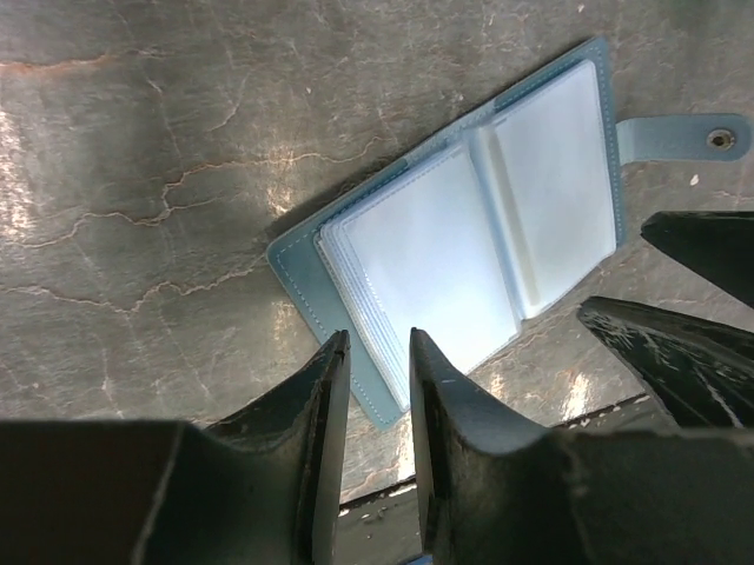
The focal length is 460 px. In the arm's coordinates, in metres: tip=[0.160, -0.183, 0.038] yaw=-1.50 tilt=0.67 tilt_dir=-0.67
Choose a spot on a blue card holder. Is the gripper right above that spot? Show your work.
Blue card holder: at (304, 270)
Spot straight below the gripper: (346, 315)
Gap right in the picture ≈ -0.014 m
Gap up in the picture ≈ 0.019 m
Picture right, in the arm's axes = (cos(yaw), sin(yaw)) = (cos(-1.50), sin(-1.50)) = (0.071, -0.997)
Picture up, in the arm's axes = (-sin(yaw), cos(yaw)) = (0.997, 0.071)
Move = gap right × picture right + gap up × picture up = -0.014 × (0.071, -0.997) + 0.019 × (0.997, 0.071) = (0.018, 0.015) m
Target = tip + move = (0.160, -0.183) + (0.018, 0.015) = (0.178, -0.168) m
Distance to move = √(0.018² + 0.015²) = 0.023 m
Lined up (within 0.02 m)? 0.023 ≥ 0.02, so no
